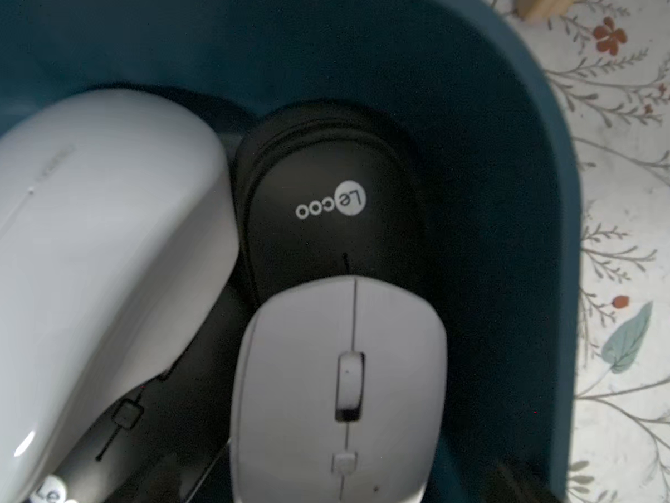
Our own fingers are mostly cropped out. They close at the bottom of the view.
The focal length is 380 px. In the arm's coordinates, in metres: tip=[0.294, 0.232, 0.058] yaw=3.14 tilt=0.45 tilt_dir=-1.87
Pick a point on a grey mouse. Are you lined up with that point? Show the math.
Grey mouse: pixel (340, 399)
Spot straight below the gripper: (340, 477)
Gap right in the picture ≈ -0.001 m
Gap up in the picture ≈ 0.020 m
Picture right, in the arm's axes = (cos(yaw), sin(yaw)) = (cos(3.14), sin(3.14)) = (-1.000, 0.002)
Picture up, in the arm's axes = (-sin(yaw), cos(yaw)) = (-0.002, -1.000)
Move = gap right × picture right + gap up × picture up = -0.001 × (-1.000, 0.002) + 0.020 × (-0.002, -1.000) = (0.001, -0.020) m
New position = tip + move = (0.294, 0.232) + (0.001, -0.020) = (0.295, 0.212) m
Length of the move = √(0.001² + (-0.020)²) = 0.02002 m
Lined up (within 0.02 m)? 0.02002 ≥ 0.02, so no
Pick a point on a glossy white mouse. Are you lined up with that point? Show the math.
Glossy white mouse: pixel (39, 295)
Spot straight below the gripper: (340, 477)
Gap right in the picture ≈ -0.066 m
Gap up in the picture ≈ 0.045 m
Picture right, in the arm's axes = (cos(yaw), sin(yaw)) = (cos(3.14), sin(3.14)) = (-1.000, 0.002)
Picture up, in the arm's axes = (-sin(yaw), cos(yaw)) = (-0.002, -1.000)
Move = gap right × picture right + gap up × picture up = -0.066 × (-1.000, 0.002) + 0.045 × (-0.002, -1.000) = (0.066, -0.045) m
New position = tip + move = (0.294, 0.232) + (0.066, -0.045) = (0.360, 0.187) m
Length of the move = √(0.066² + (-0.045)²) = 0.080 m
Lined up (within 0.02 m)? 0.080 ≥ 0.02, so no
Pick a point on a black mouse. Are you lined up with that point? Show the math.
Black mouse: pixel (143, 440)
Spot straight below the gripper: (340, 477)
Gap right in the picture ≈ -0.053 m
Gap up in the picture ≈ 0.004 m
Picture right, in the arm's axes = (cos(yaw), sin(yaw)) = (cos(3.14), sin(3.14)) = (-1.000, 0.002)
Picture up, in the arm's axes = (-sin(yaw), cos(yaw)) = (-0.002, -1.000)
Move = gap right × picture right + gap up × picture up = -0.053 × (-1.000, 0.002) + 0.004 × (-0.002, -1.000) = (0.053, -0.004) m
New position = tip + move = (0.294, 0.232) + (0.053, -0.004) = (0.347, 0.228) m
Length of the move = √(0.053² + (-0.004)²) = 0.053 m
Lined up (within 0.02 m)? 0.053 ≥ 0.02, so no
